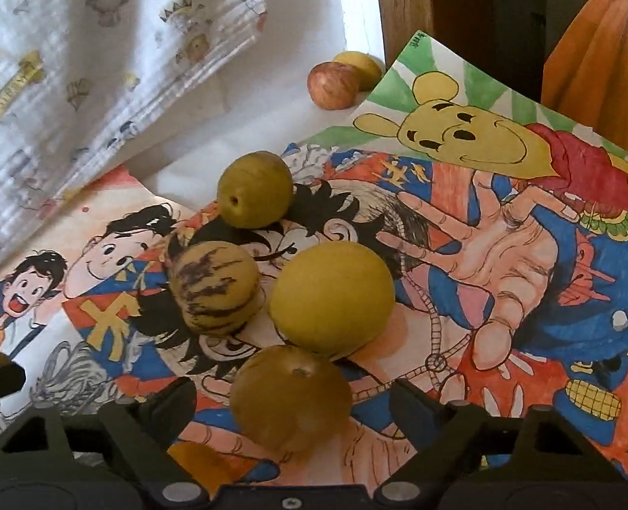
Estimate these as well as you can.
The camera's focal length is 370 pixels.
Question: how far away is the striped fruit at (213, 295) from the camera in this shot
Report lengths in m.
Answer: 0.182 metres

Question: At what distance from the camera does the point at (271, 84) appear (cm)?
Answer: 44.0 centimetres

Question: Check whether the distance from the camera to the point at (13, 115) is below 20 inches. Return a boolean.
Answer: True

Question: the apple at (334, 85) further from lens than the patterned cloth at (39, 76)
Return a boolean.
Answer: True

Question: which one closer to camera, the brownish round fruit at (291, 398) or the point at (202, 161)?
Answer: The brownish round fruit at (291, 398)

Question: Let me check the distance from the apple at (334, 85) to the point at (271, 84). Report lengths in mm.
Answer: 84 millimetres

